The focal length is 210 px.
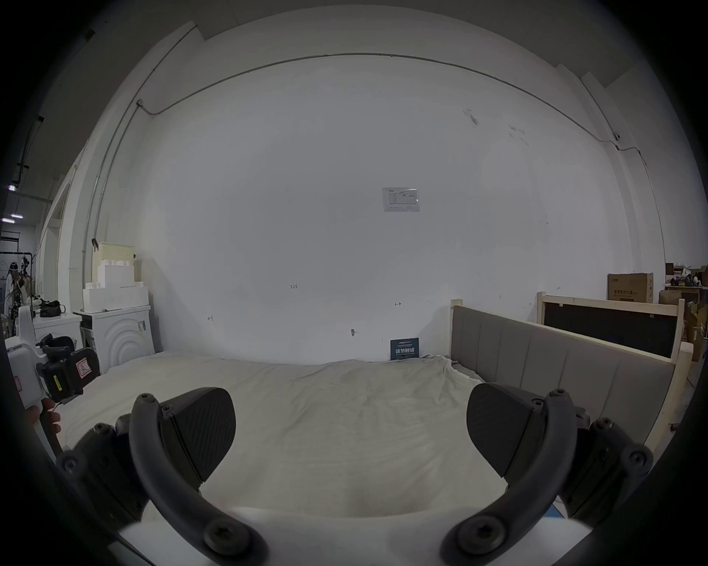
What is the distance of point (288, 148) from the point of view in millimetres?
1202

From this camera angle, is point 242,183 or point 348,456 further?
point 242,183

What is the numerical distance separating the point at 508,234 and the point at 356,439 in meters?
1.533

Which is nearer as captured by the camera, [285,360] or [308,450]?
[308,450]

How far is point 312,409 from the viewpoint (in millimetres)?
676

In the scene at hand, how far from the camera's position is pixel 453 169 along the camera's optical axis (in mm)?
1204

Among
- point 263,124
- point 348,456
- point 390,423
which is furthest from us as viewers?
point 263,124

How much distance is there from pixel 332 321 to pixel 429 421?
78.8 cm

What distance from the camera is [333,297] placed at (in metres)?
1.215

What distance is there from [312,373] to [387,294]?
0.611 m

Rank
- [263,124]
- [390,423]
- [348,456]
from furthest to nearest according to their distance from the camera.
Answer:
1. [263,124]
2. [390,423]
3. [348,456]

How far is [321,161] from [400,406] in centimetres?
140.8

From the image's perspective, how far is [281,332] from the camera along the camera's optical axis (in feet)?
3.982

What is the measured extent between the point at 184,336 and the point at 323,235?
1304 mm

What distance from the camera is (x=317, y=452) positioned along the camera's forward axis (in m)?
0.454

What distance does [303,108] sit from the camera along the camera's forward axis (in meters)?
1.198

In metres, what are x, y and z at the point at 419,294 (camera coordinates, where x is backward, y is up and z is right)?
(-1.215, -0.066, 0.389)

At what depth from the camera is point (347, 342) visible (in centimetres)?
121.5

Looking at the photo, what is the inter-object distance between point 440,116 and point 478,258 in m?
1.149

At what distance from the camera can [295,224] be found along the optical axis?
1.210 metres

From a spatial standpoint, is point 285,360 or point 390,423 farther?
point 285,360

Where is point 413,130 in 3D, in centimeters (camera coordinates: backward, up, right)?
(-120.2, 109.2, 42.2)

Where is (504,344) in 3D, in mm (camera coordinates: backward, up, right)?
(-608, -220, 539)
